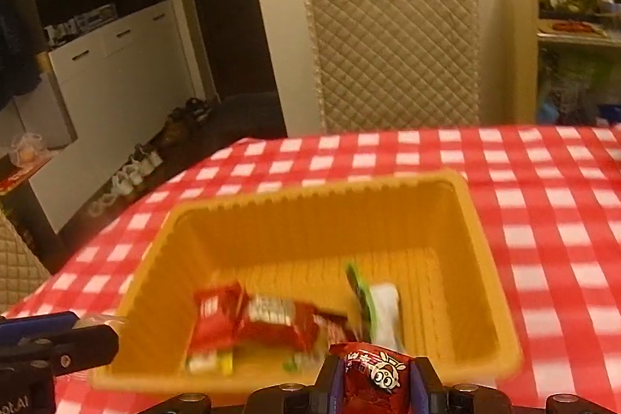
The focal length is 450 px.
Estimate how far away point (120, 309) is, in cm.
30.0
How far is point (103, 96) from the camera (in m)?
2.036
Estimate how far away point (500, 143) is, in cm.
56.6
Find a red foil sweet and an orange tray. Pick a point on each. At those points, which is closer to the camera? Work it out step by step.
Red foil sweet: at (375, 374), depth ≈ 13.2 cm
Orange tray: at (412, 232), depth ≈ 40.8 cm
Comparison: 13.2 < 40.8
Closer to the camera: red foil sweet
